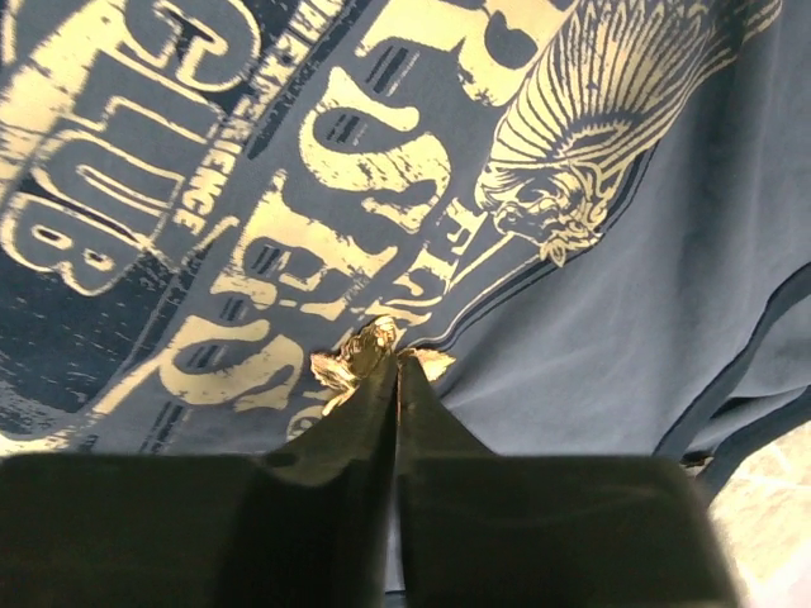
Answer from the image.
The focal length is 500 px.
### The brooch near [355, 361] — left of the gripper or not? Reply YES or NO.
YES.

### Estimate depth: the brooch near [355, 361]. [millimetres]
142

